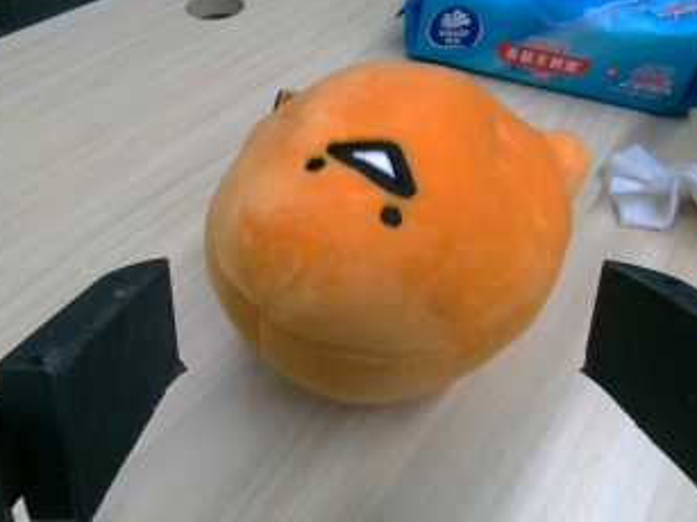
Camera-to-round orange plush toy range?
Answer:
In this image, the depth of the round orange plush toy is roughly 13.1 centimetres.
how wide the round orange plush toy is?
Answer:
Edge to edge, the round orange plush toy spans 10.5 centimetres.
